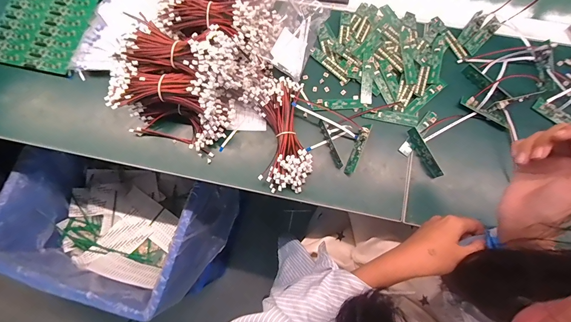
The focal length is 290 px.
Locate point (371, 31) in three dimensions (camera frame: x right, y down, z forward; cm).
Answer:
(14.4, -21.6, 48.7)

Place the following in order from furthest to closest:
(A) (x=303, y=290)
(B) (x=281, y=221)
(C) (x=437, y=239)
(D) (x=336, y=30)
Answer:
(B) (x=281, y=221) → (D) (x=336, y=30) → (A) (x=303, y=290) → (C) (x=437, y=239)

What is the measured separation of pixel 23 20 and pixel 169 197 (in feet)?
1.456

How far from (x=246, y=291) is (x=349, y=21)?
953 millimetres

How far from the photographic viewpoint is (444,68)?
18.95 inches

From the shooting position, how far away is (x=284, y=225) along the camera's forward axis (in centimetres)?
101.4

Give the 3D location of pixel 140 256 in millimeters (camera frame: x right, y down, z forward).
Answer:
(-357, 234, 718)

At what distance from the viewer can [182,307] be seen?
40.33 inches

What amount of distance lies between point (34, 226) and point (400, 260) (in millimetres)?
790

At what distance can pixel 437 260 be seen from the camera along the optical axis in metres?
0.323

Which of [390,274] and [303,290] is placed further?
[303,290]

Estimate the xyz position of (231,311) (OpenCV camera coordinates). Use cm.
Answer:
(-19.1, 53.2, 103.5)

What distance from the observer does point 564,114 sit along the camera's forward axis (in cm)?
45.5

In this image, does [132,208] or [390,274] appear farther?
[132,208]

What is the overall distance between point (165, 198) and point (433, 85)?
0.644m

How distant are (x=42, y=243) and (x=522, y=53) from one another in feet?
3.454

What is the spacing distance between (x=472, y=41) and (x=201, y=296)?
41.64 inches

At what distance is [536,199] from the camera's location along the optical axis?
28.3cm

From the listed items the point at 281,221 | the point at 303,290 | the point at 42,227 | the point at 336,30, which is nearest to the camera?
the point at 303,290

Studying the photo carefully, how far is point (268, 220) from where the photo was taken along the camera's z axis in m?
1.001

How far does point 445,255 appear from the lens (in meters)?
0.322

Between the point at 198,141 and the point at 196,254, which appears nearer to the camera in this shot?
the point at 198,141

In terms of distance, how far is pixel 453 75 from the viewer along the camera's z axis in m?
0.481
